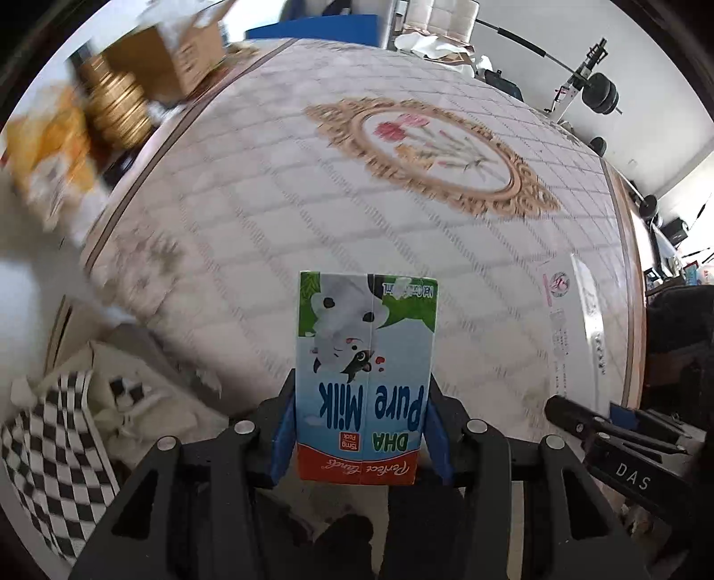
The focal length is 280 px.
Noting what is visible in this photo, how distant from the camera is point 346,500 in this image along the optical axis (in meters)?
0.76

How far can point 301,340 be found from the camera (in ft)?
0.29

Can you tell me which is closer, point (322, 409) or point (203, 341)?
point (322, 409)

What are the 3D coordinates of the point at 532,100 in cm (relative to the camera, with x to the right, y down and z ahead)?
(134.9, -157.6, 141.4)

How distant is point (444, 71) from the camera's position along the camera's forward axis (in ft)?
1.37

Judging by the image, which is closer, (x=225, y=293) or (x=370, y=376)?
(x=370, y=376)

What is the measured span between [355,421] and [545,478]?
6.5cm

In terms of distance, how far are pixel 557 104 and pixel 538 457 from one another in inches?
90.90

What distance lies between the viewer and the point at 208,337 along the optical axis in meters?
0.21

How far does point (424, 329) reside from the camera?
3.53 inches

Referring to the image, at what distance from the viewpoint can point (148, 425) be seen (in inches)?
15.34

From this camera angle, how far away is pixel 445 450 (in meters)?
0.07

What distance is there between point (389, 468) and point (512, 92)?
2.15 meters

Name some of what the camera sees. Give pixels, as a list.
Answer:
- pale checked rug (338, 200)

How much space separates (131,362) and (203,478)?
59.0 centimetres

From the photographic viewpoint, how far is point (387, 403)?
0.09 meters

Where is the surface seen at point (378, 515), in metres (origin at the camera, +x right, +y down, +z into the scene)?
(0.066, 0.764, 0.781)

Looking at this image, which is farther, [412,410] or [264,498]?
[264,498]
